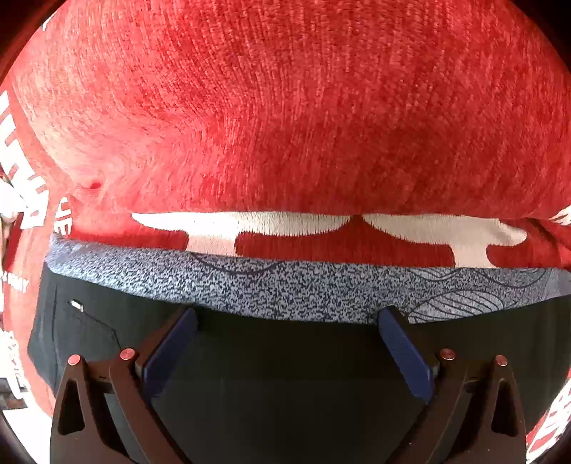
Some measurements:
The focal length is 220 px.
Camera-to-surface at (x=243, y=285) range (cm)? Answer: 11.9
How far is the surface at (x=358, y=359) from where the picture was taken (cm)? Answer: 10.3
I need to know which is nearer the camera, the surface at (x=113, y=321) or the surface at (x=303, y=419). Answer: surface at (x=303, y=419)
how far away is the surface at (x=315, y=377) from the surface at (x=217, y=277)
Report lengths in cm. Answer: 7.8
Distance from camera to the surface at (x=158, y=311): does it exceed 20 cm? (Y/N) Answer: N
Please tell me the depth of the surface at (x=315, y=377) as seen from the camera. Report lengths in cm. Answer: 10.1
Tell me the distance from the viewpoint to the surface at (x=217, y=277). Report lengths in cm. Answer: 12.1
